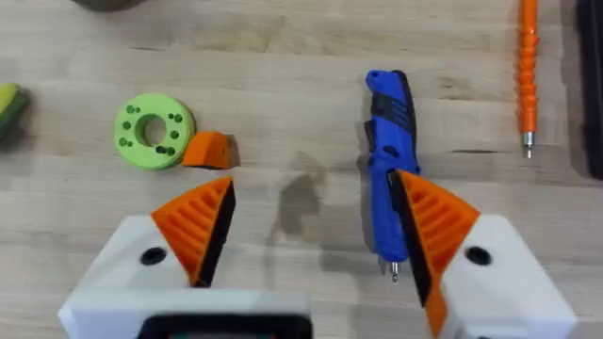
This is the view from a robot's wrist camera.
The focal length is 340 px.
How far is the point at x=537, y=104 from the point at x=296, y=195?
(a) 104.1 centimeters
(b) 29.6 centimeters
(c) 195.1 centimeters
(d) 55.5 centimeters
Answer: (b) 29.6 centimeters
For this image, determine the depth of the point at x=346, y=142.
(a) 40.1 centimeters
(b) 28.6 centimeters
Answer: (a) 40.1 centimeters
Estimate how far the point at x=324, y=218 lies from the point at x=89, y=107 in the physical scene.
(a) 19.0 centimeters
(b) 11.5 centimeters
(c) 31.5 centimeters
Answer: (c) 31.5 centimeters
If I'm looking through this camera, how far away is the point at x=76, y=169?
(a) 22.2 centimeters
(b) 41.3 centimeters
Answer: (b) 41.3 centimeters
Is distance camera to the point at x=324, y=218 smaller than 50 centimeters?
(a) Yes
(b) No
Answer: (a) Yes
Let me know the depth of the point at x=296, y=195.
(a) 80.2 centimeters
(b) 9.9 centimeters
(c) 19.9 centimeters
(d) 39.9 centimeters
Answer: (d) 39.9 centimeters
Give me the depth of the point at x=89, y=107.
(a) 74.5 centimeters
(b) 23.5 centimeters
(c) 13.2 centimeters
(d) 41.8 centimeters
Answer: (d) 41.8 centimeters
